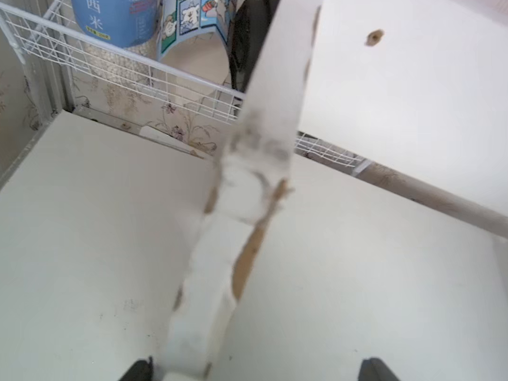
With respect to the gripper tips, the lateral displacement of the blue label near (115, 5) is 3.7 inches to the left.
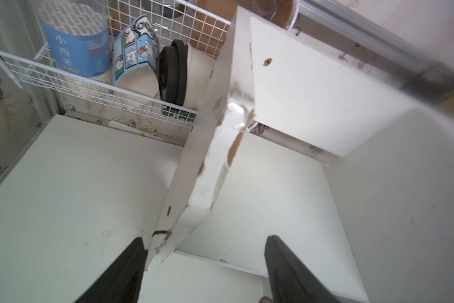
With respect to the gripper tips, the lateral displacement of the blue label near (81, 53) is 5.1 inches to the left.
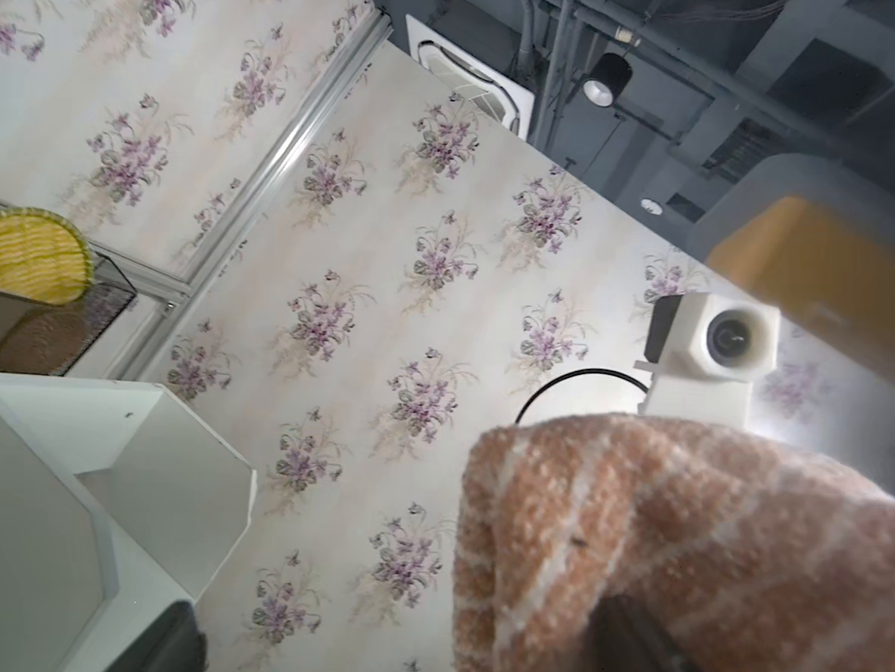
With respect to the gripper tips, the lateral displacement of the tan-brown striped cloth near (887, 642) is 3.0 inches to the right.
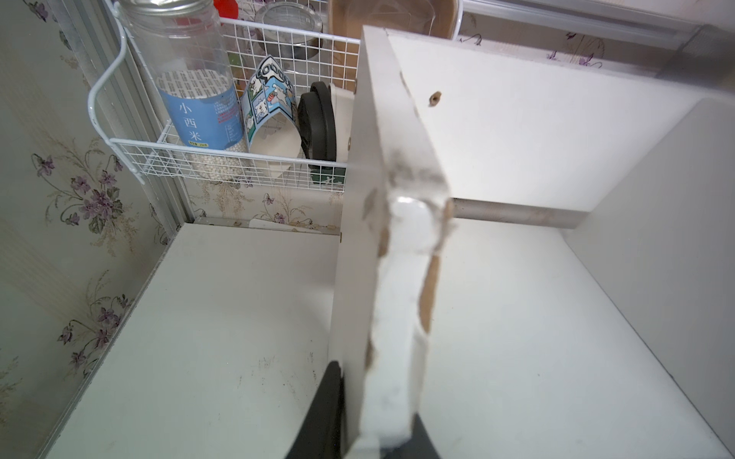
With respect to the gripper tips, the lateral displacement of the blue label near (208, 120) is 5.3 inches to the left.
